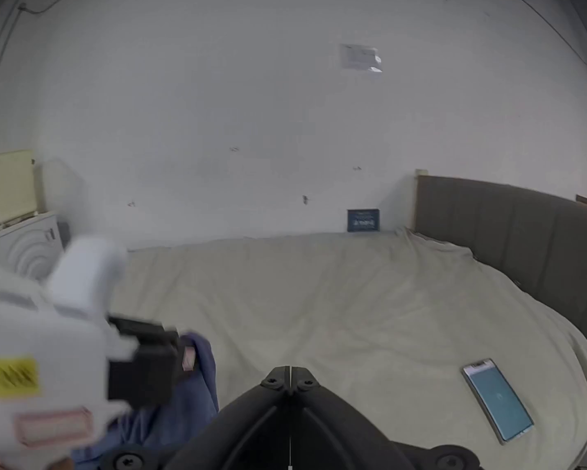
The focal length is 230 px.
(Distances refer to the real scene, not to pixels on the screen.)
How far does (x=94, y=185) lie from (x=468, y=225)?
191.7 cm

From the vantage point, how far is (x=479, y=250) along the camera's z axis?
24.61 inches

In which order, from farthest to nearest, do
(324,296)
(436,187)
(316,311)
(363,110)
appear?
(363,110) > (436,187) > (324,296) > (316,311)

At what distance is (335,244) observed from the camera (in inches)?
37.97

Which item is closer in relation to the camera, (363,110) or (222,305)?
(222,305)

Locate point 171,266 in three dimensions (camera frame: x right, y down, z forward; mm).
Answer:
(-461, 111, 799)

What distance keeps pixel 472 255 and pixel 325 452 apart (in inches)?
33.61

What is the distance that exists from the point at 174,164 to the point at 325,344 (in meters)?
1.149

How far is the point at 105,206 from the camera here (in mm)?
1124

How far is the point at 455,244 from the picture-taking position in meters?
0.769

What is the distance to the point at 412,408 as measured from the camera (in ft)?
0.788

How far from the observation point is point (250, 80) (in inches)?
40.17

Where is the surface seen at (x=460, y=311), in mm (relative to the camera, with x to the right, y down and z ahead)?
(384, 161, 424)

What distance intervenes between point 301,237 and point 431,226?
24.16 inches

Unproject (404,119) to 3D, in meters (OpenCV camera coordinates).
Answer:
(0.595, -0.644, 1.091)

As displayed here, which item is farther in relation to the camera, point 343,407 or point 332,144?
point 332,144

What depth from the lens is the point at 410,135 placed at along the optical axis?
1.113 metres

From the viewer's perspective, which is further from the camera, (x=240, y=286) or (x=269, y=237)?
(x=269, y=237)

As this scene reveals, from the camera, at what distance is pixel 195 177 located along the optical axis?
112.6 centimetres

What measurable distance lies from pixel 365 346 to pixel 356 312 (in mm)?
104

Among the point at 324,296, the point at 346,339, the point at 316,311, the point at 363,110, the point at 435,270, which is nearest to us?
the point at 346,339

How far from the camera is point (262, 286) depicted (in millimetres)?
620

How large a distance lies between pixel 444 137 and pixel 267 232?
1.168 m
